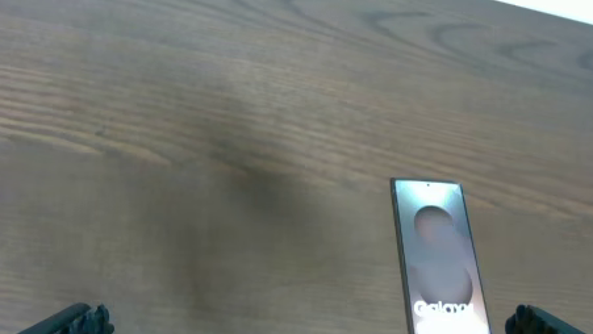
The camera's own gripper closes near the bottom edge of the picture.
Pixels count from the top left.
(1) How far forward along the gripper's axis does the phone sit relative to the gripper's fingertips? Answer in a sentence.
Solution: I'd say 25.2cm.
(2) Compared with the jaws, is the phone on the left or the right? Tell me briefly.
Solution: Right, judging by the image.
